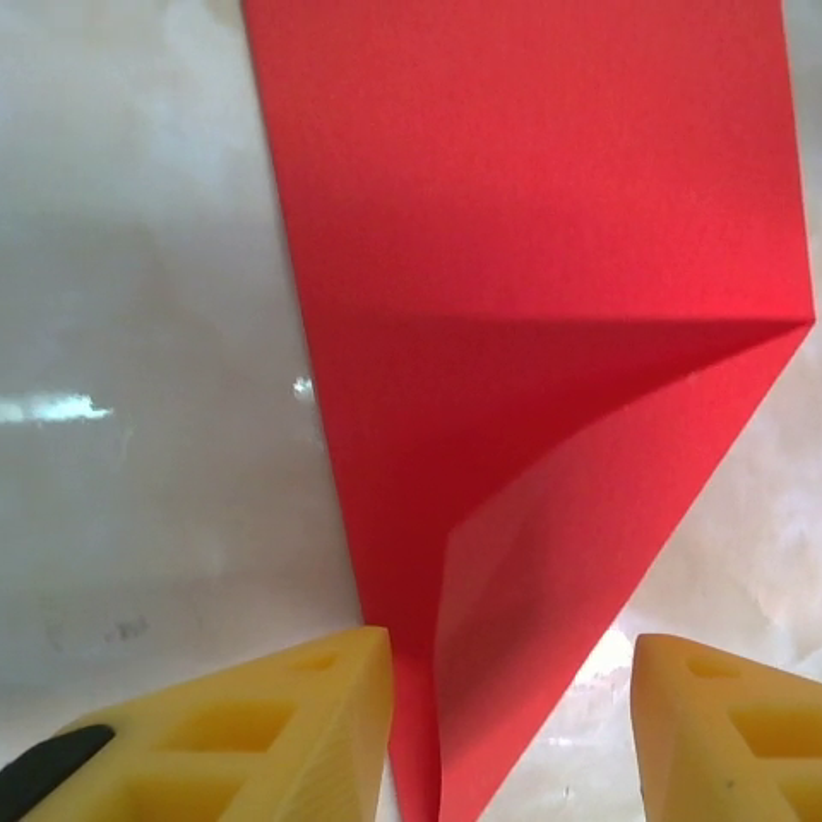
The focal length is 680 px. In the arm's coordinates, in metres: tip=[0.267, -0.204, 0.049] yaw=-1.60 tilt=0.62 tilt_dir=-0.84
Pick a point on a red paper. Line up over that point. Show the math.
Red paper: at (542, 201)
Spot straight below the gripper: (424, 590)
Gap right in the image ~ 0.024 m
Gap up in the image ~ 0.076 m
Image right, in the arm's axes = (cos(yaw), sin(yaw)) = (cos(-1.60), sin(-1.60)) = (-0.029, -1.000)
Image up, in the arm's axes = (-sin(yaw), cos(yaw)) = (1.000, -0.029)
Move = gap right * image right + gap up * image up = 0.024 * (-0.029, -1.000) + 0.076 * (1.000, -0.029) = (0.075, -0.026) m
Target = tip + move = (0.267, -0.204) + (0.075, -0.026) = (0.342, -0.230) m
Length of the move = sqrt(0.075**2 + (-0.026)**2) = 0.079 m
Lined up before moving (within 0.02 m)? 0.079 >= 0.02, so no
